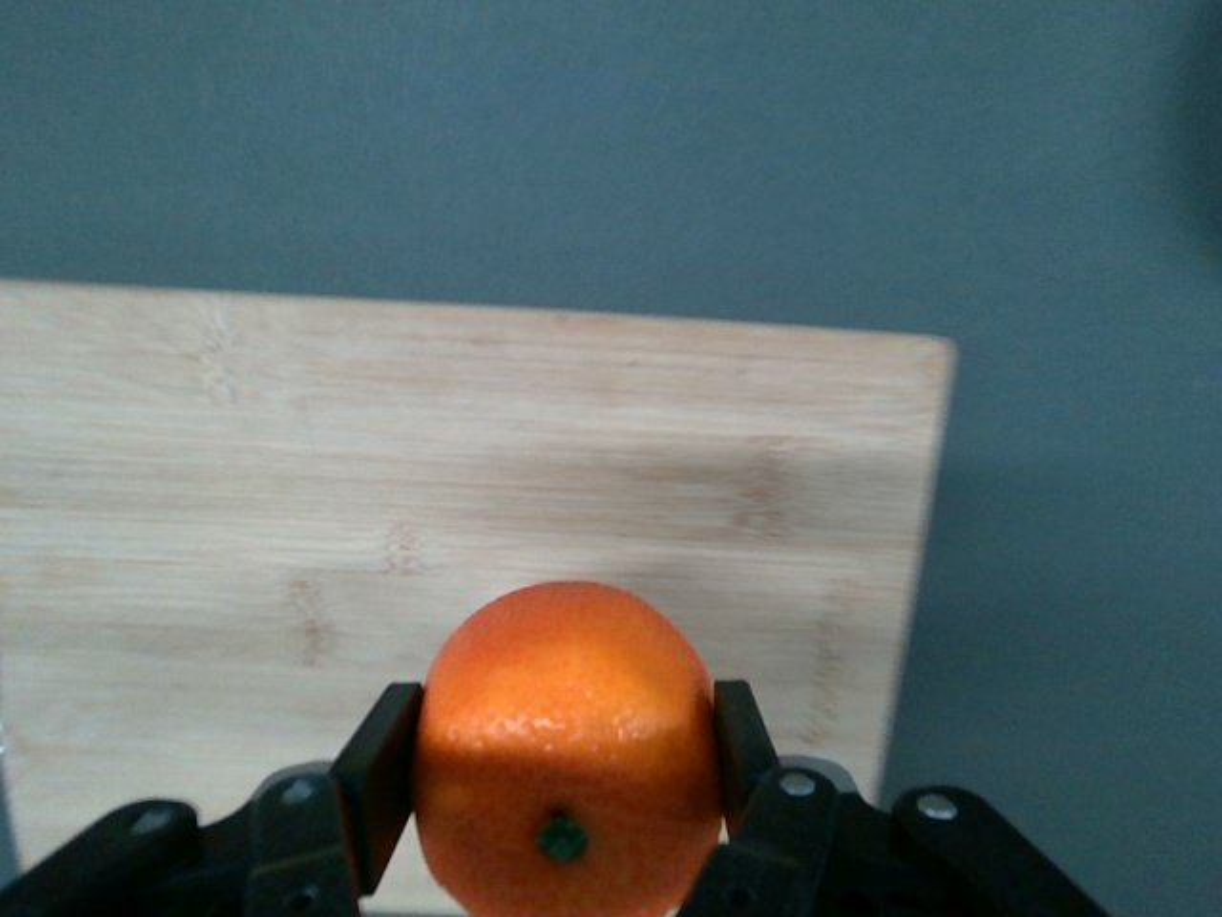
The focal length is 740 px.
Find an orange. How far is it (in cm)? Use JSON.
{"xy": [566, 791], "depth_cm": 13.3}
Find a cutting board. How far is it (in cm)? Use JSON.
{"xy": [264, 495], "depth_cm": 25.0}
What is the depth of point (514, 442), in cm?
24.6
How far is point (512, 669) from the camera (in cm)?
14.0
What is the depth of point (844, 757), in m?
0.281
